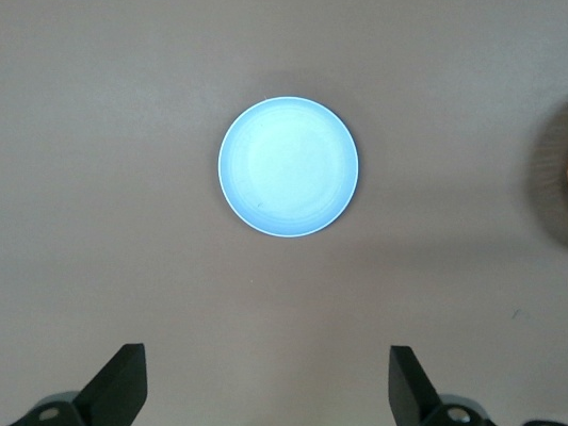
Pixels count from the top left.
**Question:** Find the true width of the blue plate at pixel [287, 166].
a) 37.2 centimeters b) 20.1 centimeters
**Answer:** b) 20.1 centimeters

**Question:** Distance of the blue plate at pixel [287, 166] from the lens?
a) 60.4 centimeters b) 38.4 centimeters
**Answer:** a) 60.4 centimeters

